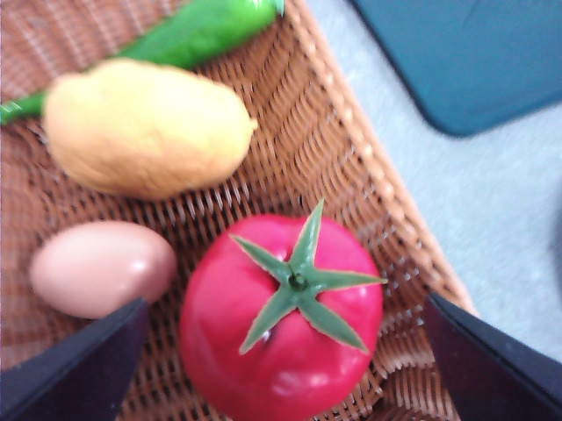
- How far the fingers are from the egg at pixel (100, 267)? No need to be exact.
- 9 cm.
- Tell me how to nudge the arm so it's aiming right at the lemon at pixel (144, 132). No need to be exact.
- Left 6 cm, up 4 cm.
- How far forward until the jaws are level with the lemon at pixel (144, 132)? No need to be exact.
- 7 cm.
